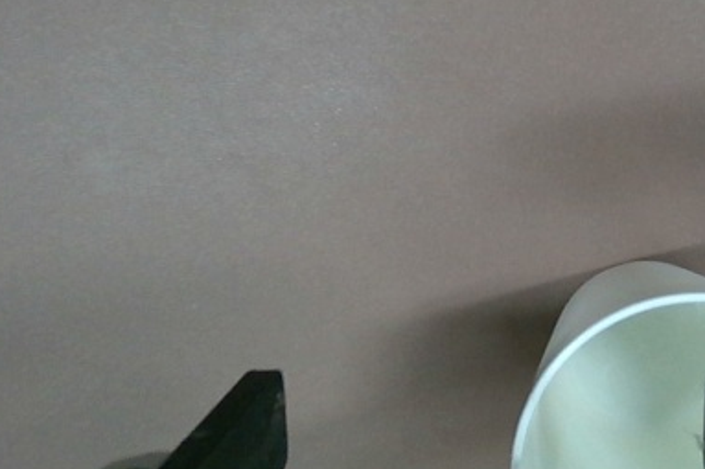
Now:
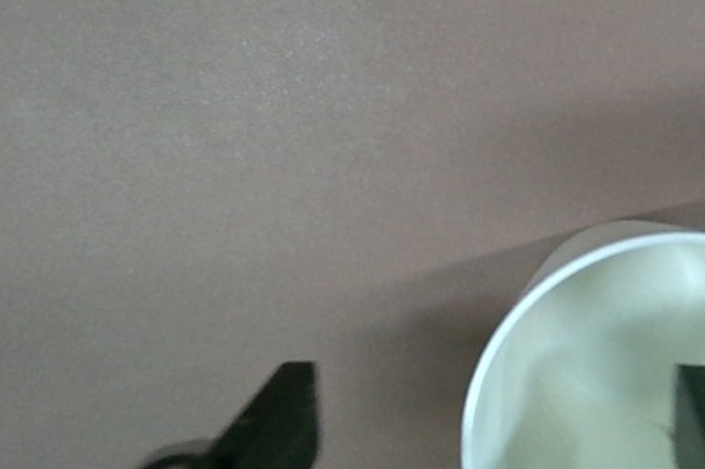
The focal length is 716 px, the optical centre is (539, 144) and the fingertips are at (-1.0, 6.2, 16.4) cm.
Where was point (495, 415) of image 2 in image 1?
[540, 439]
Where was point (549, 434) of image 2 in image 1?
[580, 453]
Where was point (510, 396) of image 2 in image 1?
[552, 424]
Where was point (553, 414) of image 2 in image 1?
[582, 433]
